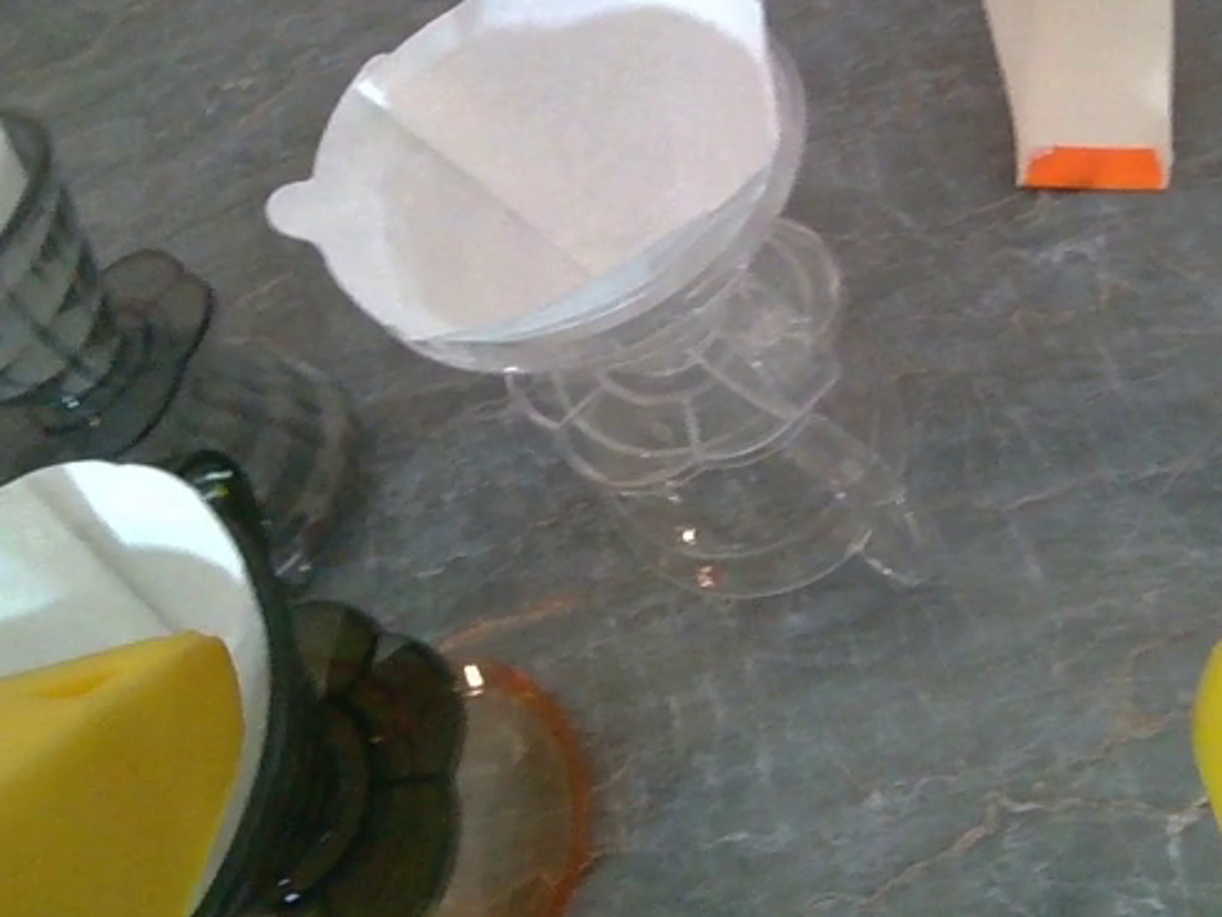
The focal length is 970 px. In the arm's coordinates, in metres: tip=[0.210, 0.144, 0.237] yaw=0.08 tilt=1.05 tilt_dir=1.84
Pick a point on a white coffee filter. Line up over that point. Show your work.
White coffee filter: pixel (582, 142)
Where the gripper would land: (964, 845)
Gap right in the picture ≈ -0.057 m
Gap up in the picture ≈ 0.148 m
Picture right, in the arm's axes = (cos(yaw), sin(yaw)) = (cos(0.08), sin(0.08)) = (0.997, 0.080)
Picture up, in the arm's axes = (-sin(yaw), cos(yaw)) = (-0.080, 0.997)
Move = gap right · picture right + gap up · picture up = -0.057 · (0.997, 0.080) + 0.148 · (-0.080, 0.997) = (-0.069, 0.143) m
New position = tip + move = (0.210, 0.144) + (-0.069, 0.143) = (0.141, 0.287) m
Distance to move = √((-0.069)² + 0.143²) = 0.159 m
Lined up already (within 0.02 m)? 0.159 ≥ 0.02, so no
